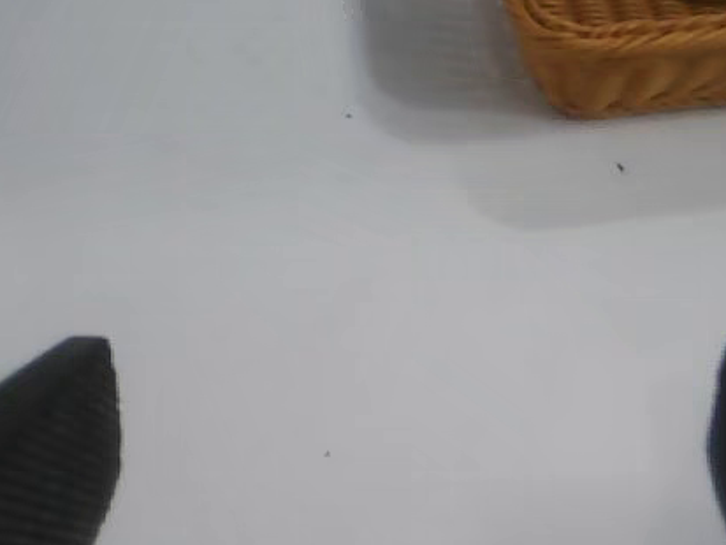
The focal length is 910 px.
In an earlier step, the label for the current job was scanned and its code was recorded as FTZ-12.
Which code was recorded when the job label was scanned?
The recorded code was FTZ-12.
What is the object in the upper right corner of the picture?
A brown woven basket
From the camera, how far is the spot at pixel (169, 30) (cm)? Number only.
49.2
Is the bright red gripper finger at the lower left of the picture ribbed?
The finger at the lower left does appear ribbed, but it is black rather than bright red.
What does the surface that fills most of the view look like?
A plain white surface with a few dark specks
